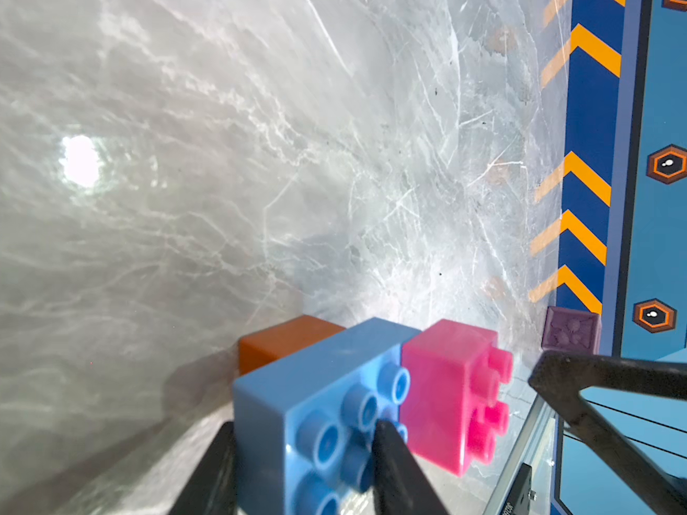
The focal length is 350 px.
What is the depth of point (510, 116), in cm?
29.7
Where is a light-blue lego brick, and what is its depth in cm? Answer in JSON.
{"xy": [310, 401], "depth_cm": 7.8}
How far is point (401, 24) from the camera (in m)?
0.17
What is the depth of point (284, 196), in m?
0.12
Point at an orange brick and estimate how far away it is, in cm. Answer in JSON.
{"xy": [268, 345], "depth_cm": 10.7}
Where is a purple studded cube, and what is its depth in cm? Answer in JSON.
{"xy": [572, 330], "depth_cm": 46.3}
